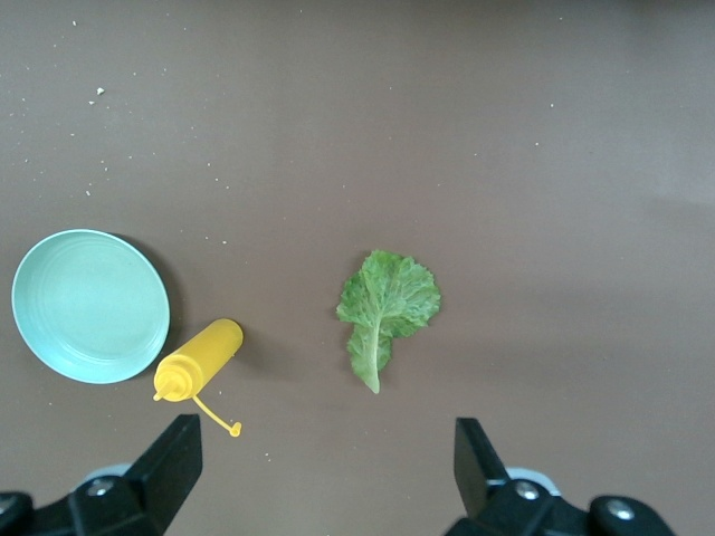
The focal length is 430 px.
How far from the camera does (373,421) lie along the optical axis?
576mm

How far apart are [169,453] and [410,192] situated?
1.438ft

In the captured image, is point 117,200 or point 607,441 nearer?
point 117,200

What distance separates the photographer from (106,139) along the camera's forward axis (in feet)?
1.70

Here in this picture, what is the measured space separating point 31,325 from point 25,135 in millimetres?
235

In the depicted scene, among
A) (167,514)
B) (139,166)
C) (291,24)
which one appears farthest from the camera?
(139,166)

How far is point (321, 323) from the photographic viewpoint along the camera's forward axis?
0.55 metres

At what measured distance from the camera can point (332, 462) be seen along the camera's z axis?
0.59m

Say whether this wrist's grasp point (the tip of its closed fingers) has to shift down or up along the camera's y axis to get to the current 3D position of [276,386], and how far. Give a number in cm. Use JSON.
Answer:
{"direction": "down", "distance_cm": 9.5}

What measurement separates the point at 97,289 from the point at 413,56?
48.3cm

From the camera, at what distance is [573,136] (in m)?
0.50

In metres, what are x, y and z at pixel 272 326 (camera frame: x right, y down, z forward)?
(-0.113, 0.073, 0.555)

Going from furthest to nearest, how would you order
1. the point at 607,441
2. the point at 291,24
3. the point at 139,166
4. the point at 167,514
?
the point at 607,441
the point at 139,166
the point at 291,24
the point at 167,514

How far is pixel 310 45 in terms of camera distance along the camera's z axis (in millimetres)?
493

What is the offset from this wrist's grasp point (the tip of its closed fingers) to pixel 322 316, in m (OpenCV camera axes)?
(-0.038, 0.000, 0.388)

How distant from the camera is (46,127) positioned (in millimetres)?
517

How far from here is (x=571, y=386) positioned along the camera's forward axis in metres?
0.56

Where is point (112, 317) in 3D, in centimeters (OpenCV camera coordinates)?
(-32.0, 6.2, 55.3)

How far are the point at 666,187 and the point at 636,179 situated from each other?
0.124 feet

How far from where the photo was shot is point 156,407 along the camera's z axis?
580mm

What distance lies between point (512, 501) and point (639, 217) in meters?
0.53

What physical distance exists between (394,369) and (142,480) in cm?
46.7

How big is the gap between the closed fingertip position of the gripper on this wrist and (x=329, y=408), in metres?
0.43

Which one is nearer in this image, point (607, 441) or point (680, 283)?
point (680, 283)

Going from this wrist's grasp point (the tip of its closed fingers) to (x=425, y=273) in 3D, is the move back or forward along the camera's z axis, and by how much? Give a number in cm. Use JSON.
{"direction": "forward", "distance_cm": 36.6}

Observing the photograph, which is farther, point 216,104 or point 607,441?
point 607,441

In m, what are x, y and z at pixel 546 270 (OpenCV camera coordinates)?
(0.231, 0.001, 0.533)
